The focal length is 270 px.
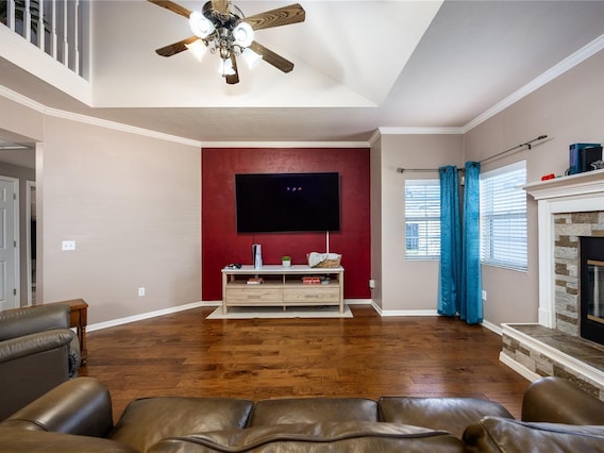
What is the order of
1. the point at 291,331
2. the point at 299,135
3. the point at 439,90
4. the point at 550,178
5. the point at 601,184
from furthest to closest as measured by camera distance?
the point at 299,135
the point at 291,331
the point at 439,90
the point at 550,178
the point at 601,184

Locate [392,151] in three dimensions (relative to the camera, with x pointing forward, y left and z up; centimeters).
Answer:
(374, -128, 105)

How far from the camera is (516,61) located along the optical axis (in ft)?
7.23

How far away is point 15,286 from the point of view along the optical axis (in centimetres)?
420

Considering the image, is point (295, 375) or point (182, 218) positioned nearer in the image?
point (295, 375)

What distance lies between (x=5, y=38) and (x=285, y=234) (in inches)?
136

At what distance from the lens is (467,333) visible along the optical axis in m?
3.09

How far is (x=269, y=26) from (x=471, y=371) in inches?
129

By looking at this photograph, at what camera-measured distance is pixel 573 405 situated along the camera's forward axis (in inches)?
35.6

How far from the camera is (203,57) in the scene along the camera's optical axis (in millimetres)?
3111

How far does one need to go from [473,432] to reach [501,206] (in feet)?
10.9

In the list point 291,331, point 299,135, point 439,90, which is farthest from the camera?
point 299,135

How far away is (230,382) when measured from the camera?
7.34 feet

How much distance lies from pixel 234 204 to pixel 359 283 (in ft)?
7.93

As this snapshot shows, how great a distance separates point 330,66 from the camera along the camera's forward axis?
9.46 ft

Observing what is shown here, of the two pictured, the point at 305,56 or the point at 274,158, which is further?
the point at 274,158

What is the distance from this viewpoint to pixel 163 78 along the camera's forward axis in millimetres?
3140

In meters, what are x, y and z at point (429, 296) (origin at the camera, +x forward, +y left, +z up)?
(3.70, -1.78, -0.97)

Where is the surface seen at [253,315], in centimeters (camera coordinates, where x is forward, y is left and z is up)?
(387, 68, -126)

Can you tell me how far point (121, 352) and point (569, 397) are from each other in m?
3.44

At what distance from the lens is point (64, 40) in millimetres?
2832

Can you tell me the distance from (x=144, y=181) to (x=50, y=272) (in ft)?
4.94

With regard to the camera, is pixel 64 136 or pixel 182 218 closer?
pixel 64 136
